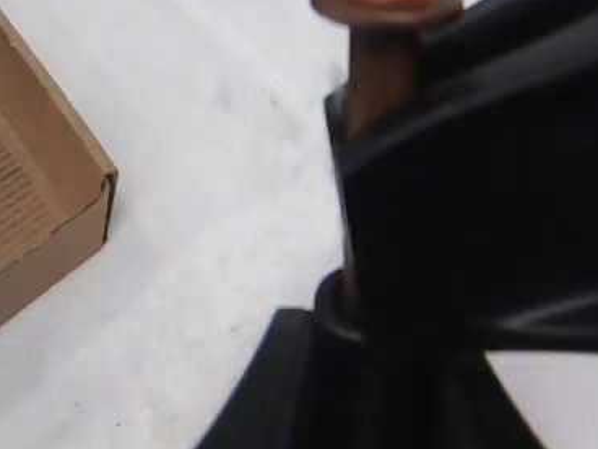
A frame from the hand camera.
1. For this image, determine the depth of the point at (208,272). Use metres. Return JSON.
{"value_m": 0.337}
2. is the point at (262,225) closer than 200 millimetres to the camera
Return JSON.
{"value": false}
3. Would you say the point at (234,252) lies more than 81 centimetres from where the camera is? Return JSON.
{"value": false}
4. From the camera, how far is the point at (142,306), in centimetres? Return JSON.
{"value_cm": 32.3}
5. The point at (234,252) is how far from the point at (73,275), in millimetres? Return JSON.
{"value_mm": 64}
